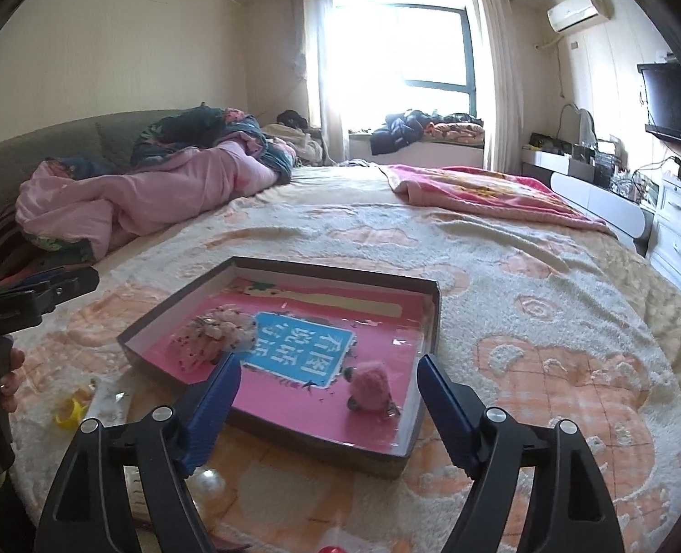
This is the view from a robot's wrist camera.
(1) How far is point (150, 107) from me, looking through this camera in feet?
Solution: 4.4 feet from the camera.
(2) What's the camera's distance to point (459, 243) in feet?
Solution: About 1.7 feet from the camera.
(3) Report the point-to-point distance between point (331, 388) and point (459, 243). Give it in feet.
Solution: About 1.4 feet.
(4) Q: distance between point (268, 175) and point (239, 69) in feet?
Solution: Estimated: 7.5 feet.
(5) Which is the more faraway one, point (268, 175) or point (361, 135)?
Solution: Point (361, 135).
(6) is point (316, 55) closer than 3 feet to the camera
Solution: No
